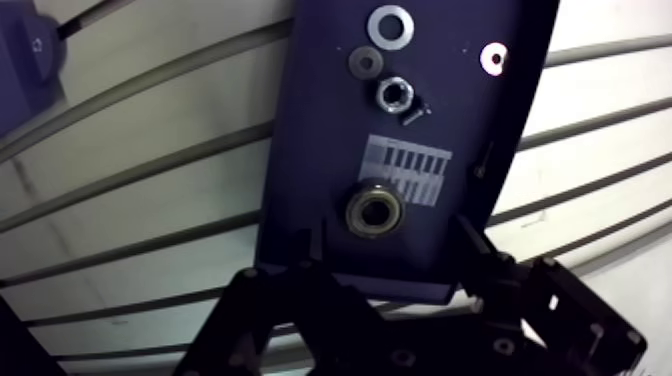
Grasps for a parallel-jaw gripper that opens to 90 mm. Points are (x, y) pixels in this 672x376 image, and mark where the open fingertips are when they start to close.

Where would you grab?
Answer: [[362, 118], [418, 65]]

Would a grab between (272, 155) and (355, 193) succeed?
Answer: No

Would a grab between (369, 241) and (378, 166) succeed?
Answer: Yes

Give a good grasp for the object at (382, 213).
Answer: [[326, 219], [421, 192]]

